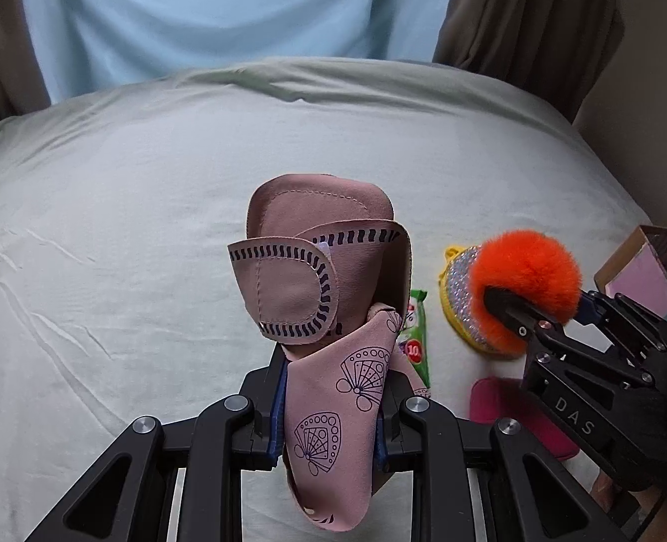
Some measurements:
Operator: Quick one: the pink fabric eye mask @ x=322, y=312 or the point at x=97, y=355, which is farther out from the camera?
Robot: point at x=97, y=355
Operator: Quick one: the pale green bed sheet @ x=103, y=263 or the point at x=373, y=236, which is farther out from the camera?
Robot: pale green bed sheet @ x=103, y=263
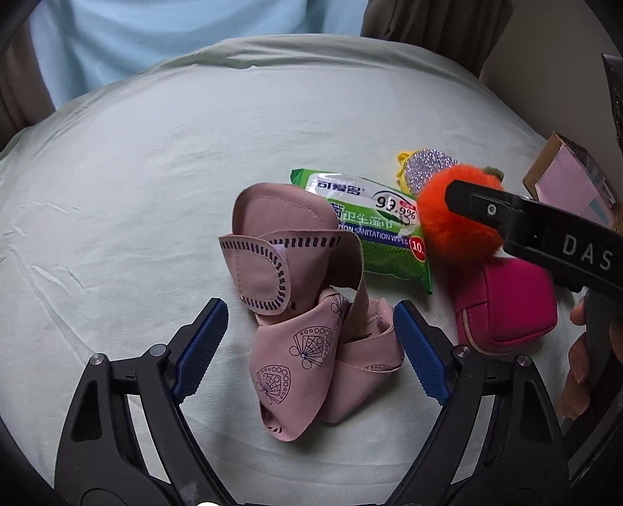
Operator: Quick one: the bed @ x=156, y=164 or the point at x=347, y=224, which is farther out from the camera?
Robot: bed @ x=156, y=164
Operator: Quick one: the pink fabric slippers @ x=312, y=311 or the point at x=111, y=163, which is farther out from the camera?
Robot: point at x=111, y=163
